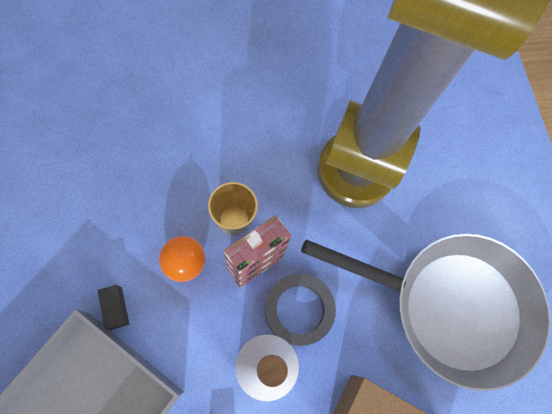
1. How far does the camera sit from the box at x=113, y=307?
74.3 centimetres
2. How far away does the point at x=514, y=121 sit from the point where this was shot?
91.6 centimetres
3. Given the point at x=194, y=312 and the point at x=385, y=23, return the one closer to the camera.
the point at x=194, y=312
